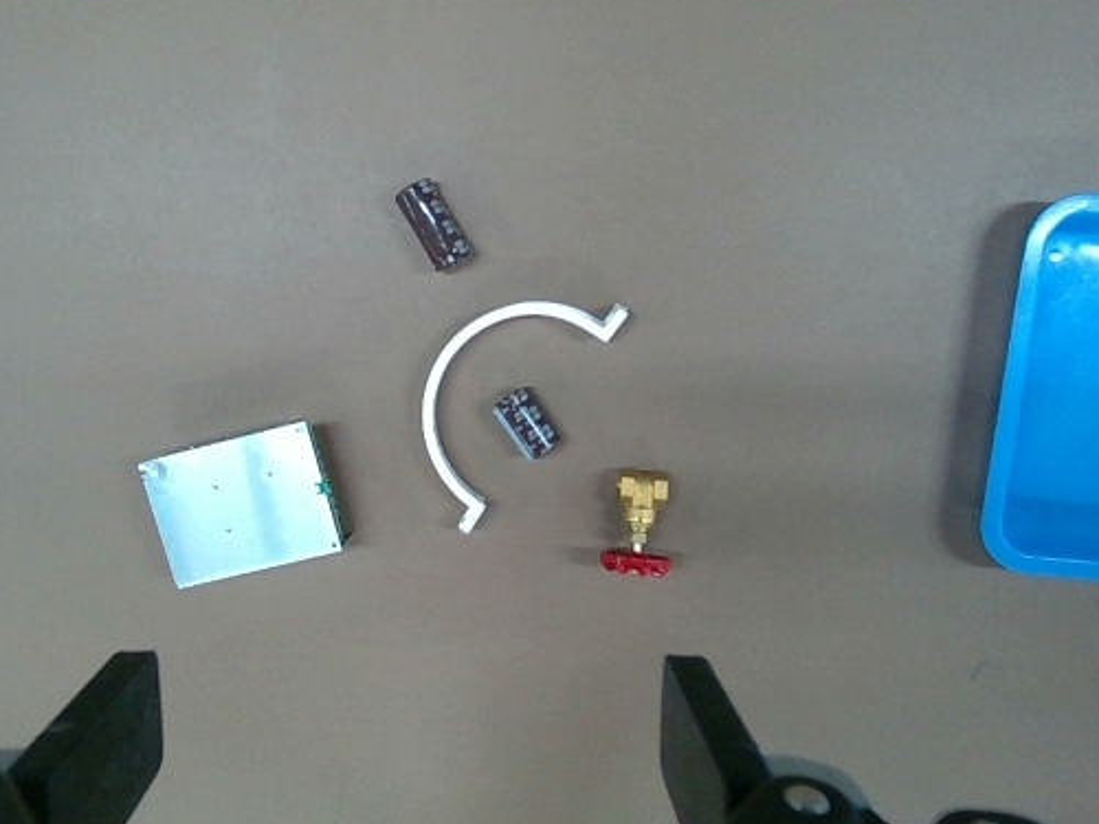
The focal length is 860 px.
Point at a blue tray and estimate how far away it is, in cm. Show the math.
Location: (1075, 464)
Endpoints: (1071, 198), (1071, 574)
Apparent size = 574 - 198 = 376 px
Actual size ≈ 26.0 cm
Depth = focal length * actual size / apparent size = 860 * 26.0 / 376 = 59.5 cm
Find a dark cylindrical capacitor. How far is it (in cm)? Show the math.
Location: (420, 201)
Endpoints: (412, 186), (458, 266)
Apparent size = sqrt((458 - 412)^2 + (266 - 186)^2) = 92 px
Actual size ≈ 6.4 cm
Depth = focal length * actual size / apparent size = 860 * 6.4 / 92 = 59.8 cm
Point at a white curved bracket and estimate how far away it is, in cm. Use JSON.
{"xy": [557, 310], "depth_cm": 60.2}
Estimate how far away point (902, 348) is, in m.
0.611
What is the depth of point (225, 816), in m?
0.688
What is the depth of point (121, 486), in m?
0.658
